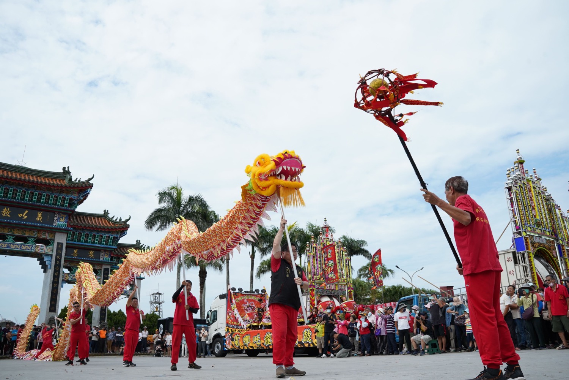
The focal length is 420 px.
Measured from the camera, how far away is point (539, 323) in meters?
11.1

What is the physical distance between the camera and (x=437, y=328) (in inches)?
495

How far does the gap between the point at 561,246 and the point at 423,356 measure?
17836 mm

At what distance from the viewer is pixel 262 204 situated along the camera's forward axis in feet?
23.2

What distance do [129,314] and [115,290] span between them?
3248mm

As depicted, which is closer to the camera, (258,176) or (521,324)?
(258,176)

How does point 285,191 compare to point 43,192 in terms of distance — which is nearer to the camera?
point 285,191

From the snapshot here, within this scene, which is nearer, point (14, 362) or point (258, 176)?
point (258, 176)

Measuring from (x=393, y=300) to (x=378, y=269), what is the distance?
66.5ft

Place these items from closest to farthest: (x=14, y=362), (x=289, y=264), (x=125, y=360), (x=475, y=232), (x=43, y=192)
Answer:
(x=475, y=232), (x=289, y=264), (x=125, y=360), (x=14, y=362), (x=43, y=192)

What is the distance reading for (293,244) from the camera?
21.2ft

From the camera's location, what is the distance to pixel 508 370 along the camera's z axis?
3.89m

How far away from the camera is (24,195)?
80.8 feet

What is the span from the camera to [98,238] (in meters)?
29.2

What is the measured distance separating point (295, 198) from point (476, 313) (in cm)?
353

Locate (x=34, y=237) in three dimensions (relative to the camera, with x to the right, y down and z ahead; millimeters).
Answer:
(-14528, 2743, 24328)

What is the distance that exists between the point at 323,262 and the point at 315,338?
14.1m

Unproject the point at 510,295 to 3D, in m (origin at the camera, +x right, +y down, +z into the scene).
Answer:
(6.19, 2.90, 11.49)

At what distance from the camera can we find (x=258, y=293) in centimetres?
1886

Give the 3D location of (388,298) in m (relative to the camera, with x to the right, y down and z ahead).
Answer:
(12.05, 12.49, 48.47)

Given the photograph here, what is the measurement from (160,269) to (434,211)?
27.1 feet

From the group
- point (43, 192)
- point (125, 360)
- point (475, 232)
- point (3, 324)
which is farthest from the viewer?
point (3, 324)

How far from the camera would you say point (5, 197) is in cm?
2400
